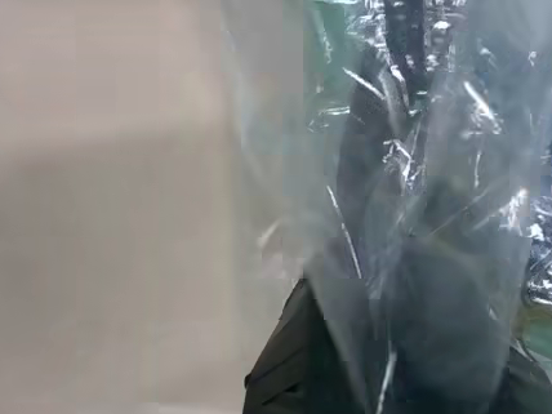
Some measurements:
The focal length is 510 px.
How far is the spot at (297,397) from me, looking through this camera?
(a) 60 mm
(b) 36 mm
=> a
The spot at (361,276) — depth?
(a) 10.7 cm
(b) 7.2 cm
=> b
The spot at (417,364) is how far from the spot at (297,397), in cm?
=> 1.6 cm
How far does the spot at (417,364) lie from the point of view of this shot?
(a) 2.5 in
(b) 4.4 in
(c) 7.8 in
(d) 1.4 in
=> a
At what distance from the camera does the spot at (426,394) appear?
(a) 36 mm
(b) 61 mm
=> b
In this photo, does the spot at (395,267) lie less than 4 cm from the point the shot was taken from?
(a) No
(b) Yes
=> a
